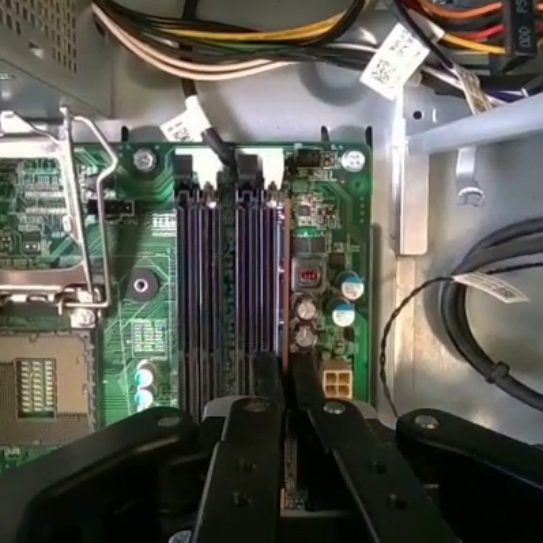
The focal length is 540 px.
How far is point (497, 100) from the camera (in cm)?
16.9
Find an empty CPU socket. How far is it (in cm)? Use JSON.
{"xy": [21, 387], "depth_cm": 19.0}
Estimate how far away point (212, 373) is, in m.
0.185
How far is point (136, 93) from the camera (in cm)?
19.4
